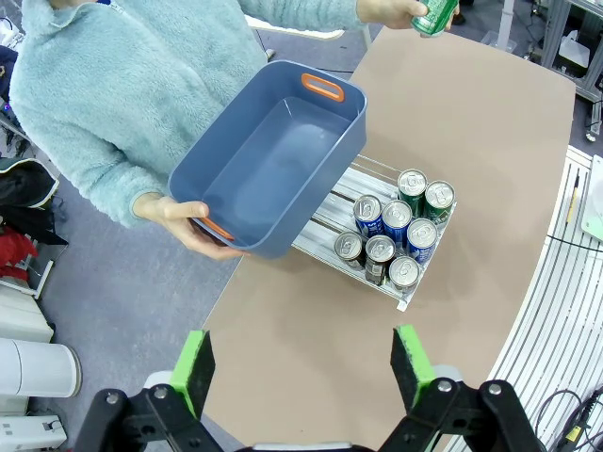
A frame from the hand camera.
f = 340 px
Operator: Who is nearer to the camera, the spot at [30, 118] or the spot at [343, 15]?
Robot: The spot at [30, 118] is closest.
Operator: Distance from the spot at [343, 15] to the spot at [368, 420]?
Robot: About 78.5 cm, straight-line.
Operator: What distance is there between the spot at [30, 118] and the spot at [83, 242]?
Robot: approx 217.5 cm
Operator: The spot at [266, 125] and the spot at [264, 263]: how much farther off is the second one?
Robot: Estimated 15.6 cm.
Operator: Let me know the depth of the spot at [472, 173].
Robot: It's 68.2 cm away.
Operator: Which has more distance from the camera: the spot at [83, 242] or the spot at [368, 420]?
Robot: The spot at [83, 242] is the farther one.
